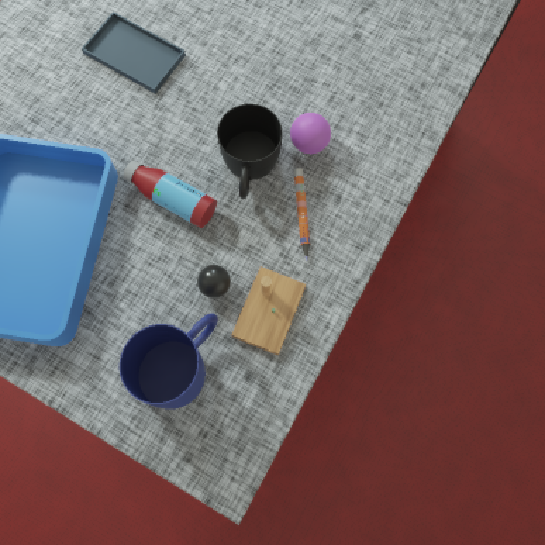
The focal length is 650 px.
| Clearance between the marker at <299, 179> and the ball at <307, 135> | 2 cm |
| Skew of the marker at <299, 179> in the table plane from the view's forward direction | 6 deg |
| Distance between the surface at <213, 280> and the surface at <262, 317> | 8 cm |
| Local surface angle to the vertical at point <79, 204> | 90 deg |
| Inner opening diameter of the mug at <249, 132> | 8 cm |
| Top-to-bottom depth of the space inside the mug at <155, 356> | 10 cm |
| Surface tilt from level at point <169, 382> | 0 deg |
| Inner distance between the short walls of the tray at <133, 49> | 13 cm |
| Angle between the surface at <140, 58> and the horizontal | 0 deg |
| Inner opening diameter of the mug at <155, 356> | 8 cm |
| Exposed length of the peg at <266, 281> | 5 cm |
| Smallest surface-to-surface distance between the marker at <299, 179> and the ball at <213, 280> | 10 cm |
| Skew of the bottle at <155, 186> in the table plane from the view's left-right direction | 30 deg |
